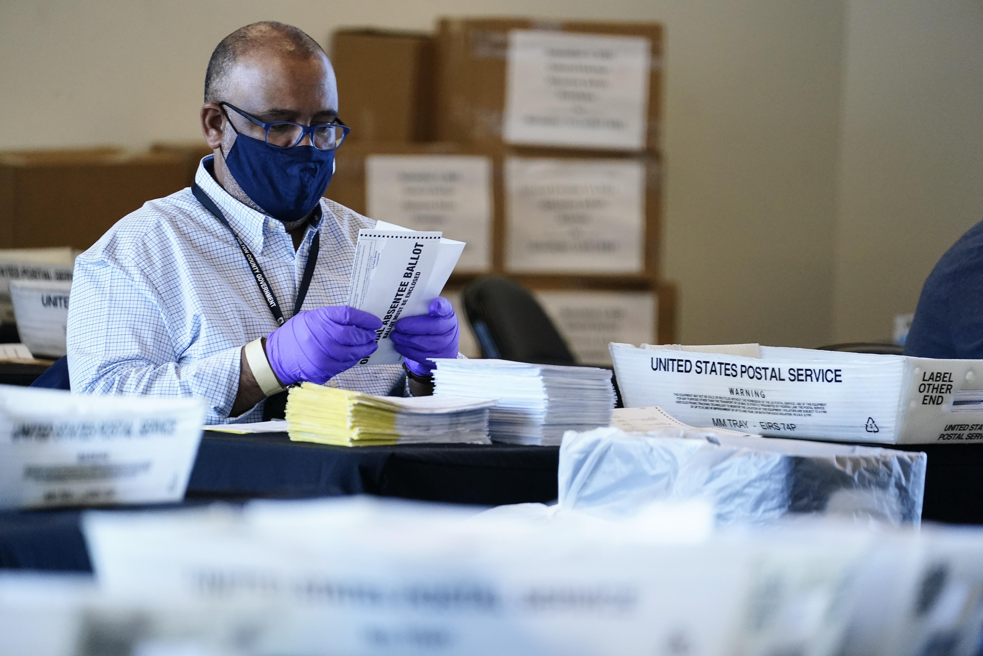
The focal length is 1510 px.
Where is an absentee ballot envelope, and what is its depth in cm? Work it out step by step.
Location: (398, 278)
Endpoints: (358, 365), (420, 232)
Size in the image = sqrt((420 - 358)^2 + (365 - 232)^2) = 147 px
Actual size: about 15.8 cm
Distance from the camera = focal length * actual size / size in the image = 1510 * 15.8 / 147 = 162.3 cm
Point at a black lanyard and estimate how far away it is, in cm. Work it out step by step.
Location: (255, 264)
Endpoints: (191, 187), (304, 297)
Size in the image = sqrt((304 - 191)^2 + (297 - 187)^2) = 158 px
Actual size: about 19.7 cm
Distance from the camera = focal length * actual size / size in the image = 1510 * 19.7 / 158 = 188.3 cm
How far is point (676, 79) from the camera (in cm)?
363.8
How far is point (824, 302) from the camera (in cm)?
374.5
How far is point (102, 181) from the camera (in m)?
2.879
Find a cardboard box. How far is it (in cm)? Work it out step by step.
Location: (489, 73)
Endpoints: (438, 79), (660, 61)
Size in the image = sqrt((660 - 438)^2 + (79 - 61)^2) = 223 px
Actual size: about 46.3 cm
Distance from the camera = focal length * actual size / size in the image = 1510 * 46.3 / 223 = 313.5 cm
